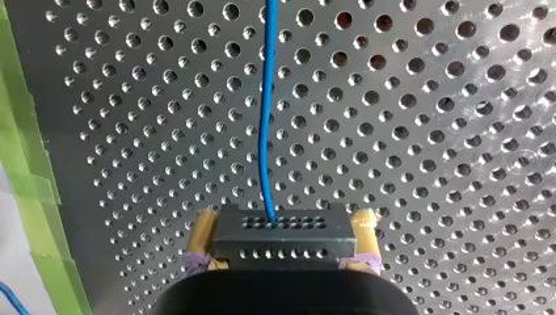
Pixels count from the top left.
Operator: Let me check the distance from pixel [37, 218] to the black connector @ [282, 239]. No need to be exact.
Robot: about 30 cm
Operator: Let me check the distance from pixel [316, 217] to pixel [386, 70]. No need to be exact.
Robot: about 12 cm
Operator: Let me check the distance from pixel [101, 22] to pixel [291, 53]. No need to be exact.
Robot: about 11 cm
